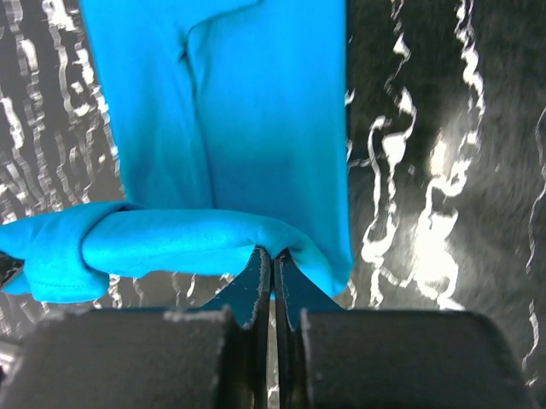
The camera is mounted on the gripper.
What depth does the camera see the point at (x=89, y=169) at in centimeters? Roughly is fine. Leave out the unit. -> 33
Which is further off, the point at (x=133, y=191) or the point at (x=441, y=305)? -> point at (x=133, y=191)
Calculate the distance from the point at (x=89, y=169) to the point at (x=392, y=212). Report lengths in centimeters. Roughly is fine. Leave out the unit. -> 29
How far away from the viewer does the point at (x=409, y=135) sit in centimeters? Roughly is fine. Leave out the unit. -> 22
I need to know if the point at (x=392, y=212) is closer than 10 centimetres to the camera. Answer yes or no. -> No.
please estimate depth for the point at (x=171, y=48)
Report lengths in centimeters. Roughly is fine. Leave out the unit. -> 24
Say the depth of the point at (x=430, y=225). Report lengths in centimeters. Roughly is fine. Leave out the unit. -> 23
